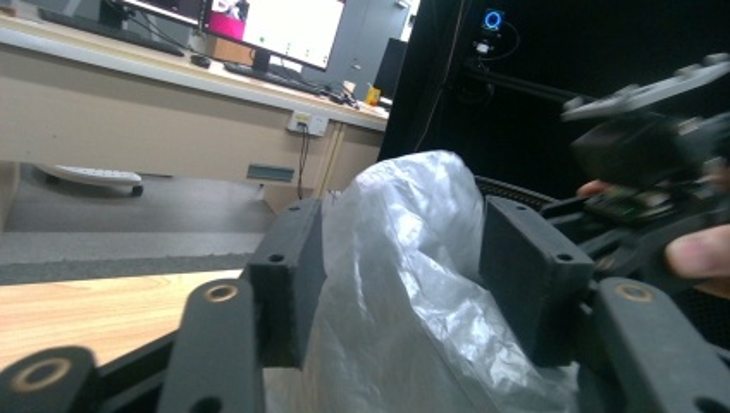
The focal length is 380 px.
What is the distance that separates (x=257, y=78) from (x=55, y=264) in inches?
40.27

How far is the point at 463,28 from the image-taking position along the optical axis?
1.432 m

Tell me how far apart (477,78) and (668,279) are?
1457 mm

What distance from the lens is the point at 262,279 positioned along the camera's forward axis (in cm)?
7.4

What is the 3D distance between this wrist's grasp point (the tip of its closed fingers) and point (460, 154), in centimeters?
155.0

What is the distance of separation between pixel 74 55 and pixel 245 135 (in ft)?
1.894

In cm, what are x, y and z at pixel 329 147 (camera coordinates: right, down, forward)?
(-17.0, -27.8, 174.6)

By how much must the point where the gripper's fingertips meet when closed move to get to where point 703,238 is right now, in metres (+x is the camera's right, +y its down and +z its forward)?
(0.131, 0.006, 0.041)

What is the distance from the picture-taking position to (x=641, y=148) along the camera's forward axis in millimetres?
170

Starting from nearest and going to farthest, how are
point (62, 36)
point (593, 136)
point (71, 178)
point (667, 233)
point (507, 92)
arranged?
point (667, 233)
point (593, 136)
point (62, 36)
point (507, 92)
point (71, 178)

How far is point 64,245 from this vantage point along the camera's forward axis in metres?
1.350

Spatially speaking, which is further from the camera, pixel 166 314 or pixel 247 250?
pixel 247 250

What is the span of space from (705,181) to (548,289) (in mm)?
159

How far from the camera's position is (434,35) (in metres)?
1.423

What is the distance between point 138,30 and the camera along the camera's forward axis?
1730 millimetres

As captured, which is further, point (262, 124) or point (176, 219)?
point (176, 219)

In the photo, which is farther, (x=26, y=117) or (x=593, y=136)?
(x=26, y=117)

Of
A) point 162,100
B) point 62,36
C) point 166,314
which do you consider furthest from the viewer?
point 162,100

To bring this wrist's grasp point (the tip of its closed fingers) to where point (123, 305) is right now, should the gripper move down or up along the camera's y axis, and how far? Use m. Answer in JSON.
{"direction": "down", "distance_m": 0.102}

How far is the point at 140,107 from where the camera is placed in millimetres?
1263

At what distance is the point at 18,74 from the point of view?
3.496 ft

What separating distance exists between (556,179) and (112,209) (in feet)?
6.011

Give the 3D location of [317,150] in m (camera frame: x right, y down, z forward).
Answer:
(-0.223, -0.258, 1.722)

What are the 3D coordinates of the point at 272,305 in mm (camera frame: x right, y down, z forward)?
(-19, 20, 75)

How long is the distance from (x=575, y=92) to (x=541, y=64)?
0.177m

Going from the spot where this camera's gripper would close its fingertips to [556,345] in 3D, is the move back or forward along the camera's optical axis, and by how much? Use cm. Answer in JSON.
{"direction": "back", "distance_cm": 3.5}

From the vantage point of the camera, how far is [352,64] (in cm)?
512.5
